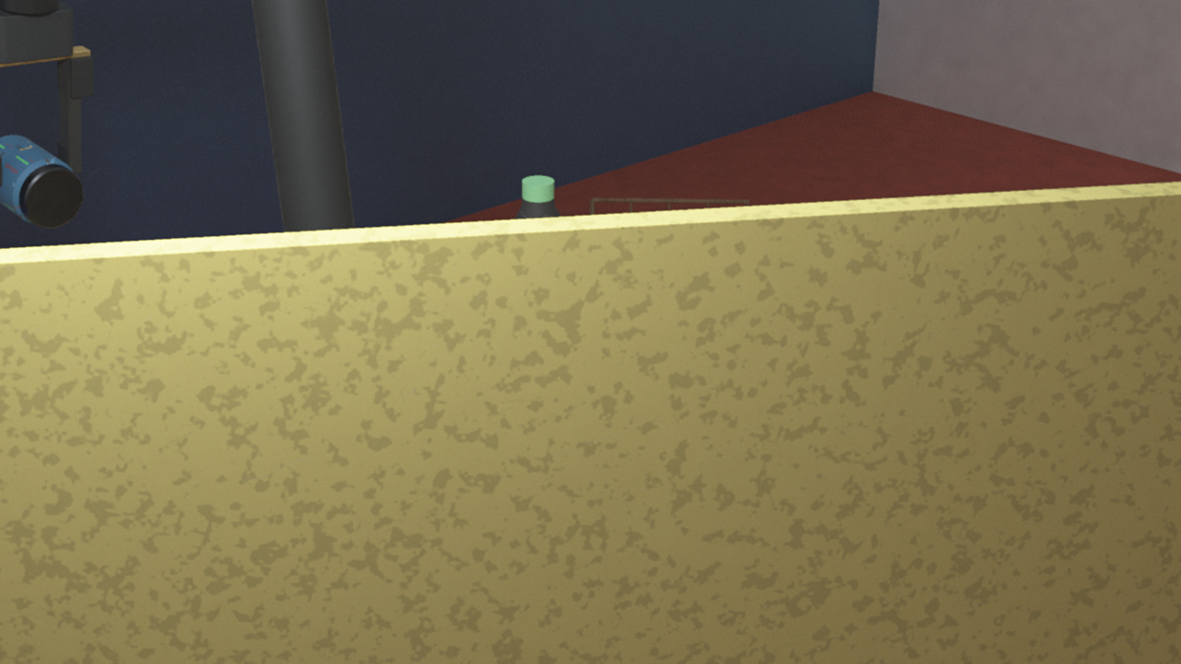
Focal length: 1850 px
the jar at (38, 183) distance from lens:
1.83 meters
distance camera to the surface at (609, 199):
2.37 meters
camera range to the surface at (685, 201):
2.37 meters
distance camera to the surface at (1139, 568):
1.14 meters
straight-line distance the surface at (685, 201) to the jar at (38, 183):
0.86 meters
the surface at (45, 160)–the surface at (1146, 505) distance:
1.17 meters
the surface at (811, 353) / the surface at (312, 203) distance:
0.61 meters
